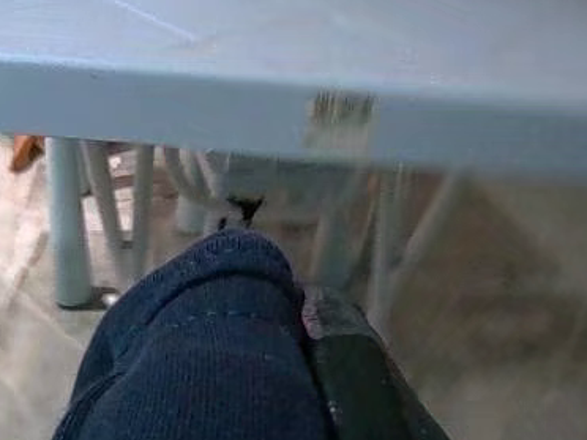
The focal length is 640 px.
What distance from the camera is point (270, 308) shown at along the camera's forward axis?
0.079m

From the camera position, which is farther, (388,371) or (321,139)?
(321,139)

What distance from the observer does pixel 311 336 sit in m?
0.079

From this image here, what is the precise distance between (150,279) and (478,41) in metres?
0.328

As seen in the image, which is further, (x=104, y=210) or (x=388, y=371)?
(x=104, y=210)

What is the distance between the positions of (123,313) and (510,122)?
28.1 centimetres

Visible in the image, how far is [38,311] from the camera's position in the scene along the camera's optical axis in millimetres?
1170

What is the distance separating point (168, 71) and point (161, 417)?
0.273m

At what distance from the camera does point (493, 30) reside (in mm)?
402

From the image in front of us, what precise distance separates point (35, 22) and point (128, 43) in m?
0.064

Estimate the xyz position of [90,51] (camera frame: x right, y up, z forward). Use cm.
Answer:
(-10.2, 8.5, 31.6)

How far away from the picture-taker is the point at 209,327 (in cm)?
7.0

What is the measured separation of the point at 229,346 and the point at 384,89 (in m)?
0.268

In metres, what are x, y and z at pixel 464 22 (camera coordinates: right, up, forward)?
(0.102, 0.119, 0.412)

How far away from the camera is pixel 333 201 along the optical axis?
91.3cm

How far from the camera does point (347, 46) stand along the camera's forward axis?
0.350 m

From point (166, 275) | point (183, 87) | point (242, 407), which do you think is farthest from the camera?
point (183, 87)

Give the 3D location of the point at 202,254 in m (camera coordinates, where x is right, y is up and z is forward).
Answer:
(-0.013, -0.005, 0.090)

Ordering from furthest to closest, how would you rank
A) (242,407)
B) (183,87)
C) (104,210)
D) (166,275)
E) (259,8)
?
(104,210) → (259,8) → (183,87) → (166,275) → (242,407)

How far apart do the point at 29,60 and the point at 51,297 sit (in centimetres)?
99.4

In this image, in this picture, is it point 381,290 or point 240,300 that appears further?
point 381,290

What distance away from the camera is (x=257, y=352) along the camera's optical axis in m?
0.067

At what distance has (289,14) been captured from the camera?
0.394m
